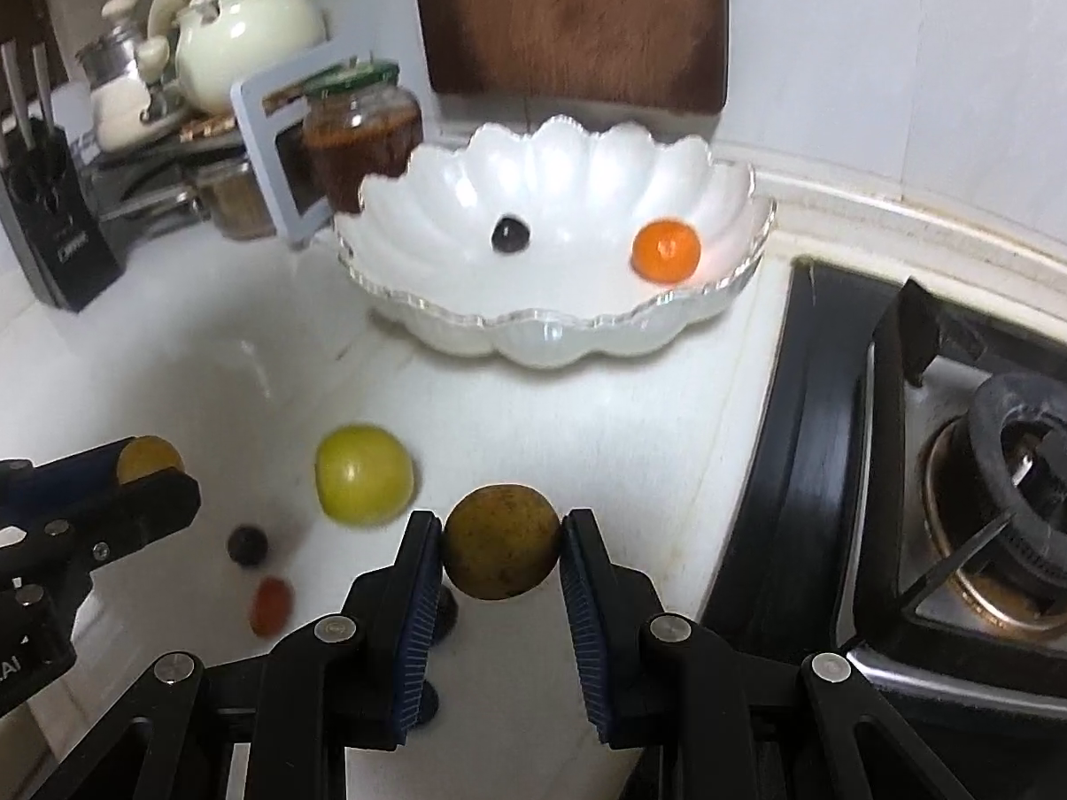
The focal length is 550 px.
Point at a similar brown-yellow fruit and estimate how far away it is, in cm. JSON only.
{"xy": [500, 541], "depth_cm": 11.1}
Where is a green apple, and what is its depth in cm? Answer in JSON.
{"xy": [364, 474], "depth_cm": 22.4}
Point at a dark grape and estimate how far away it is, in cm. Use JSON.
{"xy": [245, 544], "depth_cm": 23.4}
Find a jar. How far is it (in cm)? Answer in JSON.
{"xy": [364, 135], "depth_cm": 38.7}
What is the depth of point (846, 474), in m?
0.226
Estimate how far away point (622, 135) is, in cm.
41.6
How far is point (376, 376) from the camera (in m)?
0.328
